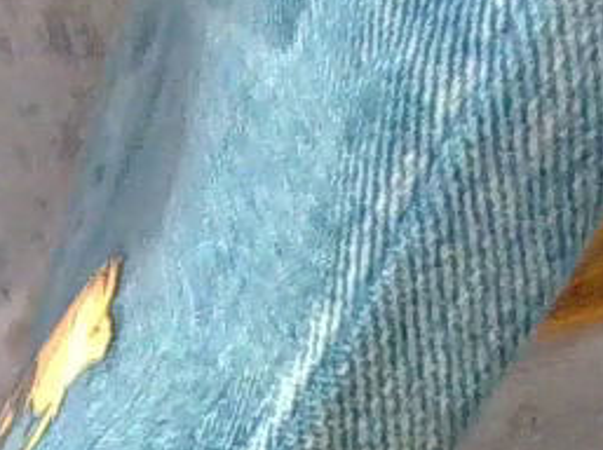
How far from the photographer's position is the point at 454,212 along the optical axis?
74mm

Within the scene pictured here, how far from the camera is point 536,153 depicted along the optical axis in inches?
2.92

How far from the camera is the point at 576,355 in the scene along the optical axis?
1.377 ft

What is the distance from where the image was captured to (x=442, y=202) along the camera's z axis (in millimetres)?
74

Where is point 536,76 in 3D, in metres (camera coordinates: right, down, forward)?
(0.018, -0.011, 0.073)

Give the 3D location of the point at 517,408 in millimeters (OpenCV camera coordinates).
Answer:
(98, 85, 426)

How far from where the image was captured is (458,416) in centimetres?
7.7

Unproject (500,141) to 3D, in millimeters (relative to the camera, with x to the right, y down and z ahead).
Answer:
(15, -6, 74)

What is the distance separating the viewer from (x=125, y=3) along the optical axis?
52.1 cm

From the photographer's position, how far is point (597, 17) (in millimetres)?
73

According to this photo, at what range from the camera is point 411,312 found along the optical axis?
0.075 metres

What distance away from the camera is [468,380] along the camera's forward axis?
0.077 meters
